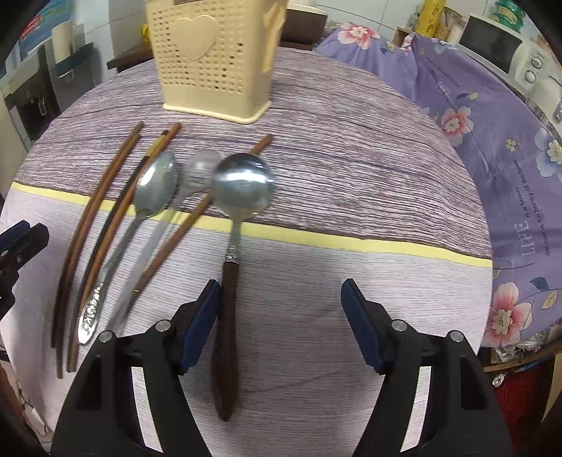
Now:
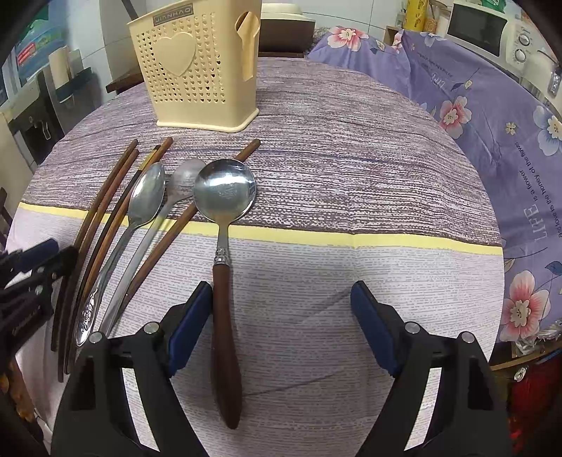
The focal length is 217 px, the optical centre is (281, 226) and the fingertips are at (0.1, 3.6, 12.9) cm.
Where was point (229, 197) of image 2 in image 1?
[247, 194]
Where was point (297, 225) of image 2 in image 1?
[311, 227]
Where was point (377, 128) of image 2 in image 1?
[386, 133]
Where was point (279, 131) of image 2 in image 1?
[291, 127]
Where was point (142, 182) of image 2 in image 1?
[151, 171]
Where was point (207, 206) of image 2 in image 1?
[223, 202]
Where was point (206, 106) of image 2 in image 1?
[220, 94]
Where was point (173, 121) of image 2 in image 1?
[182, 105]
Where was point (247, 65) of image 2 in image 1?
[267, 56]
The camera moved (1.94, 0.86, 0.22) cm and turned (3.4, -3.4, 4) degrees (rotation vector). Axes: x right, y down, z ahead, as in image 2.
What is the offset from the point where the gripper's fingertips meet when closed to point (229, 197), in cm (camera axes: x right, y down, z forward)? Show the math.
In image 1: (247, 194)
Lens distortion: small
Without the rotation = (247, 194) rotated by (-3.4, 3.4, -4) degrees = (259, 209)
Shift in x = 259 - 229 = 30 px
Pixels from centre = 259 - 281 = -22 px
Depth = (focal length * move right - pixels from centre * move ahead) / shift = (217 * 1.94 - (-22) * 0.22) / 30 = (420.98 - (-4.84)) / 30 = 425.82 / 30 = 14.2 cm
Right of the camera = (x - centre x) * depth / focal length = (229 - 281) * 14.2 / 217 = -3.4 cm
Down from the camera = (y - centre y) * depth / focal length = (197 - 226) * 14.2 / 217 = -1.9 cm
Offset = (right, down, depth) - fingertips = (-3.4, -1.9, 14.2) - (0.1, 3.6, 12.9) = (-3.5, -5.5, 1.3) cm
Is that point where the fingertips would close? no
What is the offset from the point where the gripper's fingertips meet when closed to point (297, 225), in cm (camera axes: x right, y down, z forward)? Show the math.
In image 1: (311, 227)
Lens distortion: small
Without the rotation = (311, 227) rotated by (-3.4, 3.4, -4) degrees = (325, 237)
Shift in x = 325 - 297 = 28 px
Pixels from centre = 325 - 281 = 44 px
Depth = (focal length * move right - pixels from centre * move ahead) / shift = (217 * 1.94 - 44 * 0.22) / 28 = (420.98 - 9.68) / 28 = 411.3 / 28 = 14.7 cm
Right of the camera = (x - centre x) * depth / focal length = (297 - 281) * 14.7 / 217 = 1.1 cm
Down from the camera = (y - centre y) * depth / focal length = (225 - 226) * 14.7 / 217 = -0.1 cm
Offset = (right, down, depth) - fingertips = (1.1, -0.1, 14.7) - (0.1, 3.6, 12.9) = (1.0, -3.7, 1.8) cm
Is that point where the fingertips would close? no
